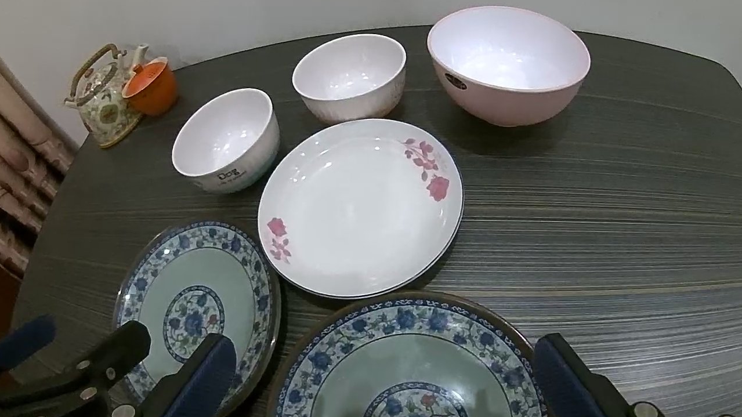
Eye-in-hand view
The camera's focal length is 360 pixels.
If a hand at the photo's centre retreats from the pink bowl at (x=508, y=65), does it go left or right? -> Left
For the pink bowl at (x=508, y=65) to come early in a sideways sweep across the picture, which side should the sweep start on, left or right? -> Right
